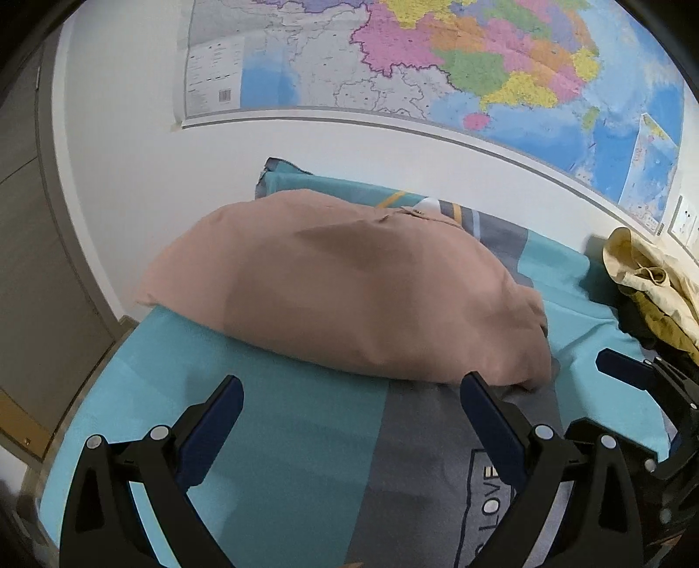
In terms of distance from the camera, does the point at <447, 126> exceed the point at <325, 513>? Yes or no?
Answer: Yes
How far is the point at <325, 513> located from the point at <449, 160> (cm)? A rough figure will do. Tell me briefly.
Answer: 41 cm
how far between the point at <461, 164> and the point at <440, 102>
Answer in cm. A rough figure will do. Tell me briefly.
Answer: Estimated: 9 cm.
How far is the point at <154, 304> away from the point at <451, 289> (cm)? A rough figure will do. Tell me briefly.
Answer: Approximately 28 cm.
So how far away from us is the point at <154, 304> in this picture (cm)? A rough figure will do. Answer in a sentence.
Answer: That's 22 cm.
